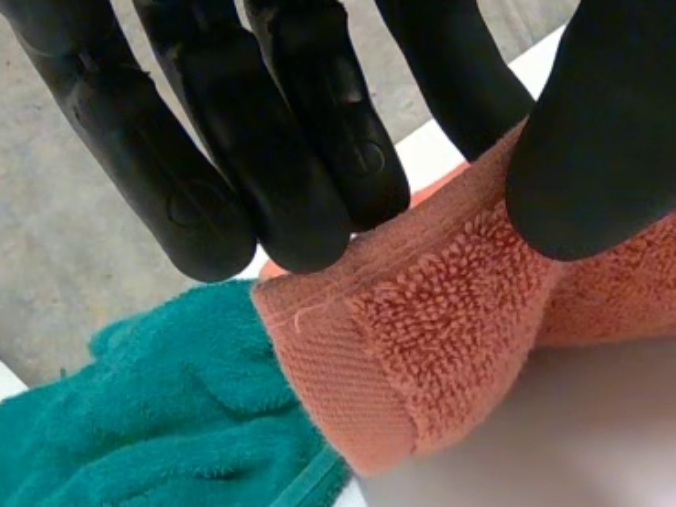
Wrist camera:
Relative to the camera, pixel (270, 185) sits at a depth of 119 mm.
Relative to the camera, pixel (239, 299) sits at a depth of 375 mm.
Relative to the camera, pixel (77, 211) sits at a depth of 624 mm.
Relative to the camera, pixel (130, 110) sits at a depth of 118 mm.
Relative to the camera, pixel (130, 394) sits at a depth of 358 mm.
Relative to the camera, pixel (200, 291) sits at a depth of 384 mm.
